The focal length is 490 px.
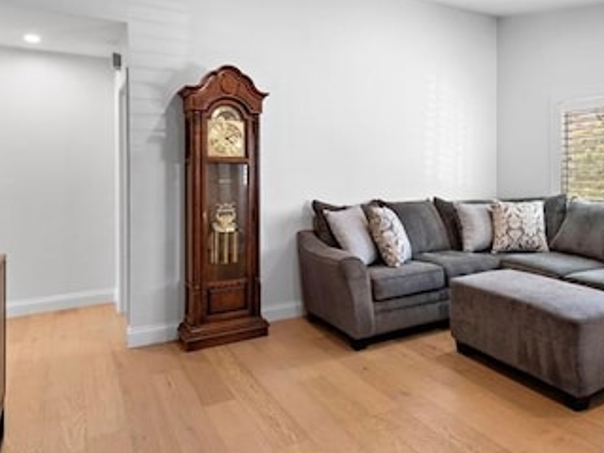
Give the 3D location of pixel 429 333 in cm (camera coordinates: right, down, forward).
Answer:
(98, 79, 368)

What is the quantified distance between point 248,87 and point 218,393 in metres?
1.99

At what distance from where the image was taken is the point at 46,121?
174 inches

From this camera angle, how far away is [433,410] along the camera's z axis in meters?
2.51

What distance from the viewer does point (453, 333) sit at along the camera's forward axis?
125 inches

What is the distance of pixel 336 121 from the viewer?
13.6 ft

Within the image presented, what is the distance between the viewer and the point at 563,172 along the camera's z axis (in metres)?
4.34

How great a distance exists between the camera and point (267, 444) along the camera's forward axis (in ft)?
7.70

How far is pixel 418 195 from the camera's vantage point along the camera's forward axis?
4584 millimetres

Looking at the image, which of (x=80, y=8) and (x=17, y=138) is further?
(x=17, y=138)

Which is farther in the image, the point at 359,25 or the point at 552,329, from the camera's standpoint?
the point at 359,25

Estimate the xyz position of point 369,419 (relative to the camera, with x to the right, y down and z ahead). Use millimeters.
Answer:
(351, 933, 2475)

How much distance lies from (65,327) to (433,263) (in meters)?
2.82

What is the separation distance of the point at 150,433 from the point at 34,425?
58cm

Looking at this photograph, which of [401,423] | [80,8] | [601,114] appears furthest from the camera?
[601,114]

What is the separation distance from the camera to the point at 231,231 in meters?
3.68

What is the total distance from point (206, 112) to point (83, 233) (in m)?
1.88

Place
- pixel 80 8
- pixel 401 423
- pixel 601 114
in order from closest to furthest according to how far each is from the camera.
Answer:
1. pixel 401 423
2. pixel 80 8
3. pixel 601 114

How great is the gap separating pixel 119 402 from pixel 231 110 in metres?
1.91

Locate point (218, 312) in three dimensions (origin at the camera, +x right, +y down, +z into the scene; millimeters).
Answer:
(-535, 577, 3652)

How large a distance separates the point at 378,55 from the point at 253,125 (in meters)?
1.44

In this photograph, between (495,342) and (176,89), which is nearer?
(495,342)

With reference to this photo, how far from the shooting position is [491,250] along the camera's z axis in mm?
4120
